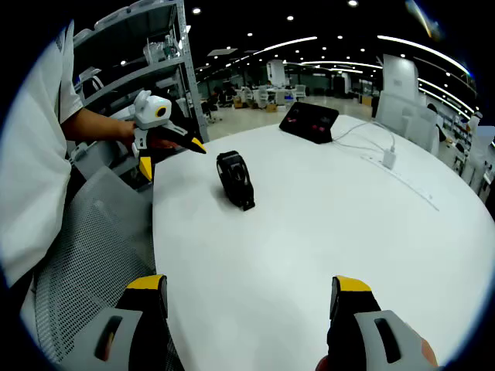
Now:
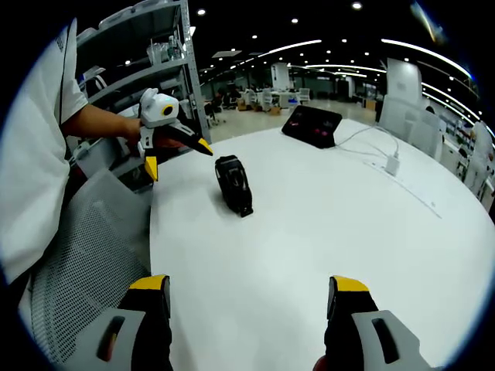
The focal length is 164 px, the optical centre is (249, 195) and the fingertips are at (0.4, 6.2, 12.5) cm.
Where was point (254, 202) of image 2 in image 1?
[256, 197]
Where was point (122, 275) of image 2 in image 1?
[125, 273]
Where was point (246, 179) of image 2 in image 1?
[247, 174]
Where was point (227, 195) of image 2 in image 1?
[230, 190]
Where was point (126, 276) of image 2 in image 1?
[129, 274]
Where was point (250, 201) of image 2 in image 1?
[252, 195]
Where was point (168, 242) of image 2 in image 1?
[167, 240]
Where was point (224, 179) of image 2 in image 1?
[226, 174]
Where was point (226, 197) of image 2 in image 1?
[228, 192]
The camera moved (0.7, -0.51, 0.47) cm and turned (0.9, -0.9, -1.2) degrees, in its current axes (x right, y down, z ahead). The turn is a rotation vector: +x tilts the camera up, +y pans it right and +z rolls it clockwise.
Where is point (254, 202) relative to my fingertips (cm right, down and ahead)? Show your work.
In image 1: (256, 197)
Lens distortion: small
With the camera's turn undone = (256, 197) rotated by (-0.9, 0.9, 1.2) degrees = (259, 200)
Parallax in x = 259 - 254 = 5 px, too small to triangulate
Depth by eye ≈ 29.8 cm
Right of the camera = (x - centre x) · depth / focal length = (254 - 249) · 29.8 / 164 = 0.9 cm
Down from the camera = (y - centre y) · depth / focal length = (202 - 195) · 29.8 / 164 = 1.3 cm
From the fingertips = (right, down, depth) - fingertips = (0.9, 1.3, 29.8) - (0.4, 6.2, 12.5) = (0.5, -4.9, 17.3) cm
Would closing now pinch that exact spot? no
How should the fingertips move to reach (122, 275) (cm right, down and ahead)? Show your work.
In image 1: (125, 273)
Lens distortion: too large to triangulate
Depth by eye ≈ 18.0 cm
Right of the camera ≈ -20.4 cm
Down from the camera ≈ 12.8 cm
From the fingertips = (right, down, depth) - fingertips = (-20.4, 12.8, 18.0) - (0.4, 6.2, 12.5) = (-20.8, 6.6, 5.5) cm
Would closing now pinch that exact spot? no
